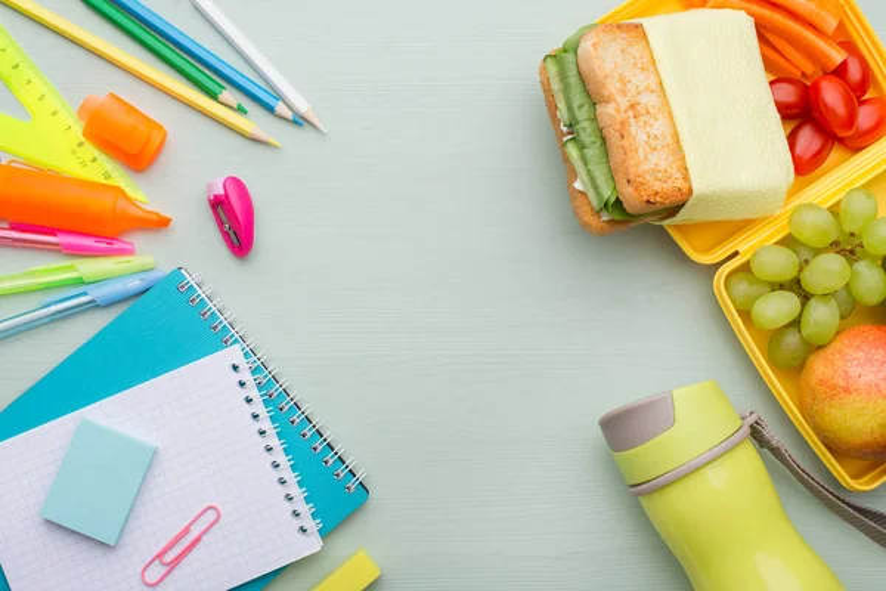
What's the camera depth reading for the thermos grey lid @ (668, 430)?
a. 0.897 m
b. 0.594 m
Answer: b
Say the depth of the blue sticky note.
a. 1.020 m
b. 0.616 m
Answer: b
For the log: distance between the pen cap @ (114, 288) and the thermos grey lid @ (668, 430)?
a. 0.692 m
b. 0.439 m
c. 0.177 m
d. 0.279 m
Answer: d
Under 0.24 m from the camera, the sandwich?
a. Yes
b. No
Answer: b
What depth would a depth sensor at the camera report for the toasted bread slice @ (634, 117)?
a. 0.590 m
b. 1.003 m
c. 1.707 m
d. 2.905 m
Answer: a
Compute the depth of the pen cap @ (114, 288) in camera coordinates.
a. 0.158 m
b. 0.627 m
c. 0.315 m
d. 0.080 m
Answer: b
